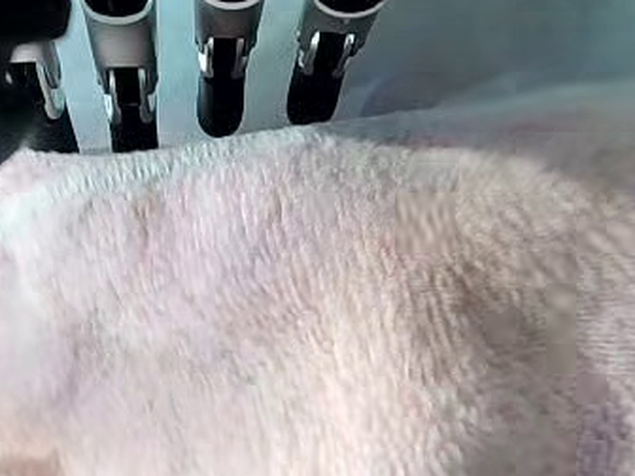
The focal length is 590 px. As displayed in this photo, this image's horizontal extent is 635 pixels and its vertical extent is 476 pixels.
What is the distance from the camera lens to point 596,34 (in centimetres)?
19.9

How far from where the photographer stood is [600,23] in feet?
0.65

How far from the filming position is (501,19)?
0.19 metres

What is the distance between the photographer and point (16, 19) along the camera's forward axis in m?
0.05

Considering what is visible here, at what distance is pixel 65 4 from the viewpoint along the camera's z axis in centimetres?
6.4

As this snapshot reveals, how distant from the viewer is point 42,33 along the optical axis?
0.200 ft

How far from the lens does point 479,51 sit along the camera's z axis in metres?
0.20

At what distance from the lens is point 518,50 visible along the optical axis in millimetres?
199
